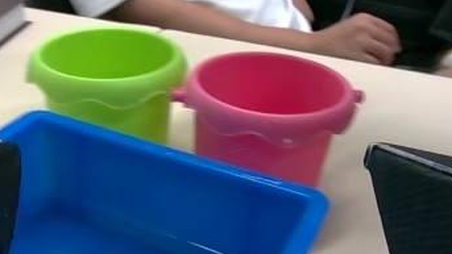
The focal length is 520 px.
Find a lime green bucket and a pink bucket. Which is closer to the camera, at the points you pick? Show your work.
Lime green bucket: pixel (111, 95), depth ≈ 33.9 cm
Pink bucket: pixel (273, 124), depth ≈ 30.6 cm
Compare the depths: 30.6 < 33.9
Answer: pink bucket
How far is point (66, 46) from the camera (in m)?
0.40
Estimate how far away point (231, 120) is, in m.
0.31
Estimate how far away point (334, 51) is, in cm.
78.8
